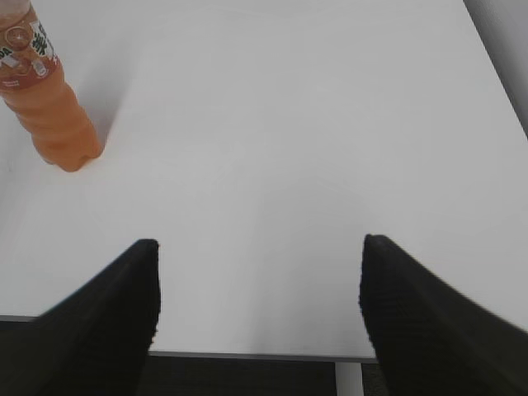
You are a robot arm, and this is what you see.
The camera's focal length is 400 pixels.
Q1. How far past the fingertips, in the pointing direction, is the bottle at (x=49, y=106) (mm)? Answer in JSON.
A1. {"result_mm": 272}

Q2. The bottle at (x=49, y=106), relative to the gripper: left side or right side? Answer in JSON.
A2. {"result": "left"}

